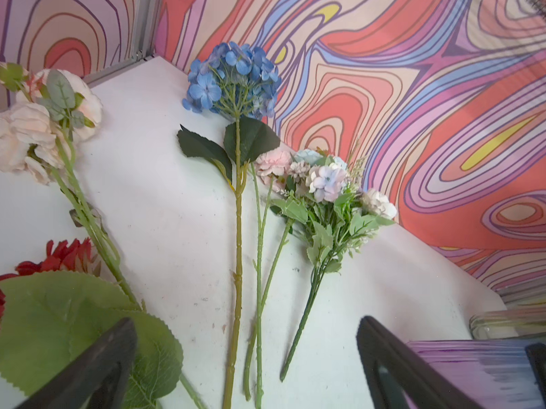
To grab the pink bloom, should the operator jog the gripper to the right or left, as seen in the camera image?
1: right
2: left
1
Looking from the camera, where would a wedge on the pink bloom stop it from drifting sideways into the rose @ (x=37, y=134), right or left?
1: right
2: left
2
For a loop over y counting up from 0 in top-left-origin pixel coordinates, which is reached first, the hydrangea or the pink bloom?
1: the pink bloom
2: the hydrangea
2
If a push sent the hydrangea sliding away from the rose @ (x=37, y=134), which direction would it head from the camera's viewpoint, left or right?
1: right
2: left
1
